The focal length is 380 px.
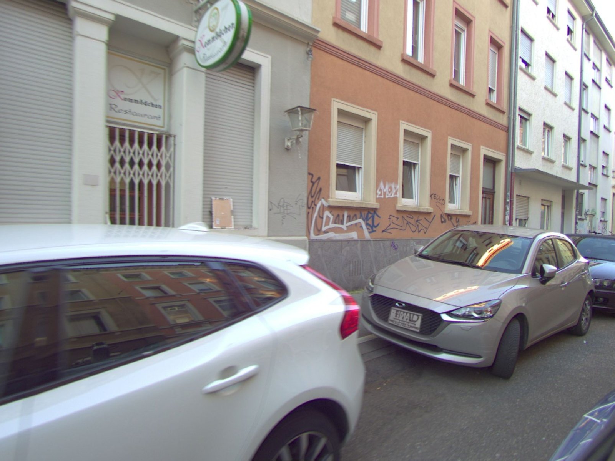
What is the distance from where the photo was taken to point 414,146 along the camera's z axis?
9532 mm

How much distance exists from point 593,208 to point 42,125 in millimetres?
25193

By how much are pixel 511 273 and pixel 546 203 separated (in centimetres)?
1466

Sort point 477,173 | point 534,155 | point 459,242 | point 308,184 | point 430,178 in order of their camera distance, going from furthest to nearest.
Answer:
point 534,155, point 477,173, point 430,178, point 308,184, point 459,242

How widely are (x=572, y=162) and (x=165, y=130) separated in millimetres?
19686

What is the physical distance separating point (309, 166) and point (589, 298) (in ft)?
15.2

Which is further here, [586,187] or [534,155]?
[586,187]

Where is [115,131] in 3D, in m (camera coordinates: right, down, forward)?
(-2.88, -1.42, 5.57)

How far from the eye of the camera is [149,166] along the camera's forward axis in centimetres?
612

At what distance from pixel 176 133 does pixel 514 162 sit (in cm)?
1190

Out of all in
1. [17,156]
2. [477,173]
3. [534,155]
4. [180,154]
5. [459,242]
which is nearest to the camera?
[17,156]

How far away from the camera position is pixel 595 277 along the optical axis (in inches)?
224

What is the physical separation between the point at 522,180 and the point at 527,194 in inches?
35.7

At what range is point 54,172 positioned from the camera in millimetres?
4365

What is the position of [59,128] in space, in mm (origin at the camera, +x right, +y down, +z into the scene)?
(-2939, -1165, 4363)

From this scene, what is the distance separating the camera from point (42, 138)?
4247 millimetres

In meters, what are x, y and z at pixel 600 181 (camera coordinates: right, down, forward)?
(16.50, -2.68, 22.33)

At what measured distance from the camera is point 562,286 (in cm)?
475

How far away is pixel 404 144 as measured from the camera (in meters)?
8.98

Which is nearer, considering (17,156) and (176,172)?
(17,156)

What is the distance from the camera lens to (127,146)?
4939mm

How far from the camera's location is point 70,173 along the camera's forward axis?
4467 millimetres

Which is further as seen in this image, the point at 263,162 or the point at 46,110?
the point at 263,162
